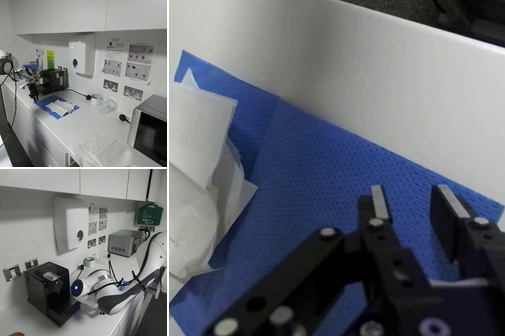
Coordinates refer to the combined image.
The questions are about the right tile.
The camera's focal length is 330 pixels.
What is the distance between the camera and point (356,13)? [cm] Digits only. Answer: 23
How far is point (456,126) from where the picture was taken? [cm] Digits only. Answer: 18
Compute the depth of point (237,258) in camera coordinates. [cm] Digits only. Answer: 28
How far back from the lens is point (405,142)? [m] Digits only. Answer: 0.20
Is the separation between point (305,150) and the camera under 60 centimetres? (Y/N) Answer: Y
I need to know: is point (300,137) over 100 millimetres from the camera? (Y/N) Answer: Y
